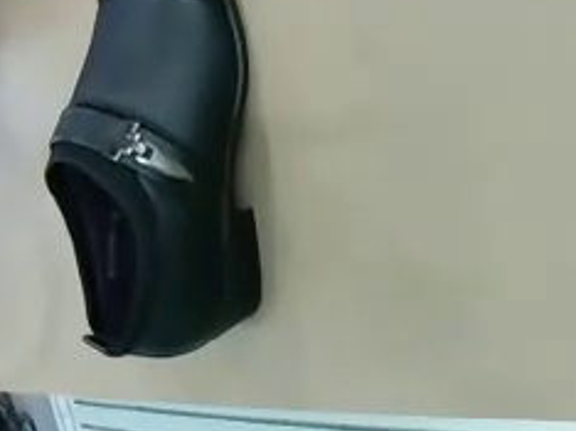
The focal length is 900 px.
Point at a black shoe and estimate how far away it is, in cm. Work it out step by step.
Location: (144, 141)
Edge pixels: (61, 121), (242, 109)
Size in the image = sqrt((242 - 61)^2 + (121 - 109)^2) = 181 px
Real size: about 10.1 cm
Distance from the camera = focal length * real size / size in the image = 900 * 10.1 / 181 = 50.2 cm
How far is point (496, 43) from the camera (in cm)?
38.8
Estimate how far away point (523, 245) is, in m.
0.405
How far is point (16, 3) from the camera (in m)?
0.641
